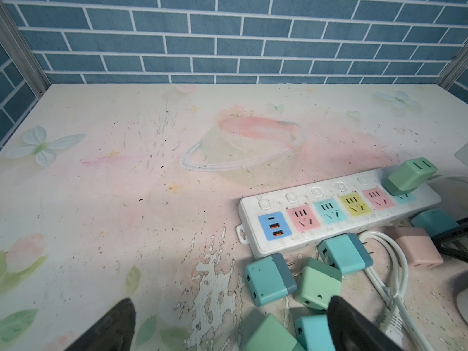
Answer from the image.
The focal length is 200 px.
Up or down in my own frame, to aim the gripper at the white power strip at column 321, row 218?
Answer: down
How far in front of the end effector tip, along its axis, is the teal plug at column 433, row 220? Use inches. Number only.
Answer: 6.7
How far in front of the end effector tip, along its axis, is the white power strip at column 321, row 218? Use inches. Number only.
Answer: 6.2
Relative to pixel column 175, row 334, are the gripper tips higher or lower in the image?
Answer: higher
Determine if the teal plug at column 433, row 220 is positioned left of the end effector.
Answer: no
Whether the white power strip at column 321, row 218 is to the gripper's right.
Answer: yes
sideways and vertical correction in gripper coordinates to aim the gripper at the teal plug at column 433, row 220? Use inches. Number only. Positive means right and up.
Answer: [11.7, -2.9]
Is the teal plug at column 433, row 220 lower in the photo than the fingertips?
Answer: no
